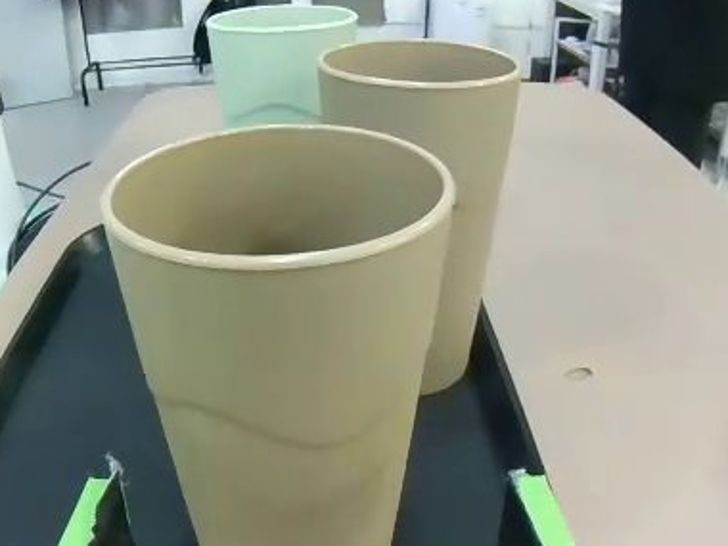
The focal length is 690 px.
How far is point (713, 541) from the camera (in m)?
0.250
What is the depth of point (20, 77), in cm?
387.0
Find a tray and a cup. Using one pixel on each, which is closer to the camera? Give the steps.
Tray: at (66, 401), depth ≈ 33.9 cm
Cup: at (257, 347), depth ≈ 14.4 cm
Depths: 14.4 < 33.9
Closer to the camera: cup
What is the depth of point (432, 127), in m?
0.250
